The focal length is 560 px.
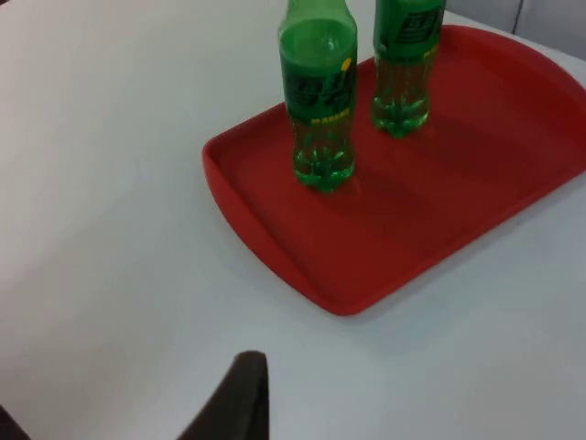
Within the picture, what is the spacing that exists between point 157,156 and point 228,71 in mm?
148

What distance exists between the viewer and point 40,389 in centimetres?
46.0

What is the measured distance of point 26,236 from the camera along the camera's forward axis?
55.4cm

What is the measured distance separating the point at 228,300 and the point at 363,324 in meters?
0.120

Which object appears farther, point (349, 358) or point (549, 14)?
point (549, 14)

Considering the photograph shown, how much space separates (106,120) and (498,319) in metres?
0.466

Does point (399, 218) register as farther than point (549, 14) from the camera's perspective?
No

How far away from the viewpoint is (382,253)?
0.505 meters

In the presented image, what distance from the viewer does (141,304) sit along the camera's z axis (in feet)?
1.635

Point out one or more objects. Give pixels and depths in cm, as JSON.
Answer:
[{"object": "tray", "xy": [413, 229], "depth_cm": 51.7}]

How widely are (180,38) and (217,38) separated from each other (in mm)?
48

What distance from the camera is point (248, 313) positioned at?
0.485 meters

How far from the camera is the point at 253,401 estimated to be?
0.093 meters

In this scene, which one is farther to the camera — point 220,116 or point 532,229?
point 220,116

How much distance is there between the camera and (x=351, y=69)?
17.39 inches

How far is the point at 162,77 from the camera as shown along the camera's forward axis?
675mm

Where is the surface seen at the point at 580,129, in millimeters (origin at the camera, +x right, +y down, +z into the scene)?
(290, -107, 568)

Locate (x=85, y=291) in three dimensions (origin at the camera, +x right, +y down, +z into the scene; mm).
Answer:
(-188, 51, 511)
